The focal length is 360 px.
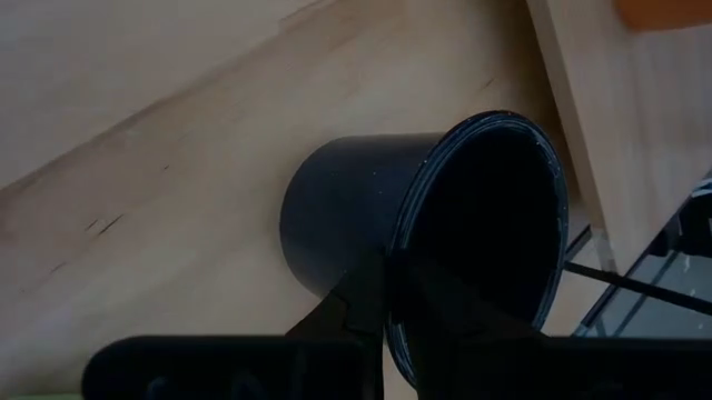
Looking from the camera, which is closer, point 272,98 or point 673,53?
point 272,98

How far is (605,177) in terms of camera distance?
0.824 ft

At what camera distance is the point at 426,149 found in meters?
0.12

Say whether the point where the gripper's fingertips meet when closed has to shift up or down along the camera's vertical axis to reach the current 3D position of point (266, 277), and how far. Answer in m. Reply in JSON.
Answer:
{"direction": "down", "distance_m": 0.019}

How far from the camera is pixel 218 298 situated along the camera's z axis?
177 millimetres

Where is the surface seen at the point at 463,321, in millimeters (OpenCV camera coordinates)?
(18, 21, 62)

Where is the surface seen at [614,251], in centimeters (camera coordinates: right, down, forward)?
(19.6, 3.7, 27.2)

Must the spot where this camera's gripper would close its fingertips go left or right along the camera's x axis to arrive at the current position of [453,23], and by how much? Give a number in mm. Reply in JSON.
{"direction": "right", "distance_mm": 48}

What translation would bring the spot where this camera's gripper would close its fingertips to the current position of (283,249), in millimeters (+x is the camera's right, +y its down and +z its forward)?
(-49, 5, 77)

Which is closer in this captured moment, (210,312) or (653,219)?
(210,312)

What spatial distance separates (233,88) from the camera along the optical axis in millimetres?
166

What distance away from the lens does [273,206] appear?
184 mm

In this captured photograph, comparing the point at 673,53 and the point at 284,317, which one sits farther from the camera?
the point at 673,53

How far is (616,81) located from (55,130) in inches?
12.39

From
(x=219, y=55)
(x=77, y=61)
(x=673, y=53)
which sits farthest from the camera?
(x=673, y=53)

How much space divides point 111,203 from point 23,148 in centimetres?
3.4

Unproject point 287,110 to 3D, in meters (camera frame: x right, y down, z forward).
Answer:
(-0.035, -0.046, 0.180)

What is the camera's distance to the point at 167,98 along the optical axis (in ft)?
0.51

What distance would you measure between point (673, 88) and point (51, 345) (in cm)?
42.5

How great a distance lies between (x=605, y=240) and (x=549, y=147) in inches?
6.87

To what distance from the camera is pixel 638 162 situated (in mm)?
270

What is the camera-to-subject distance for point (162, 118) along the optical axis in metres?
0.15

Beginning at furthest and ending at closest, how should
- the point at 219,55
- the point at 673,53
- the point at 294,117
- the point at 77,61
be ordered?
the point at 673,53 > the point at 294,117 > the point at 219,55 > the point at 77,61

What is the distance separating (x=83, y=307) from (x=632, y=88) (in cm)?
34.9

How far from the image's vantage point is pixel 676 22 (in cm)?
21.1

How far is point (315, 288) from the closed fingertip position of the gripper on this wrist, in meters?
0.07

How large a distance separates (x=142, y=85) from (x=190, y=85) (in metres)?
0.02
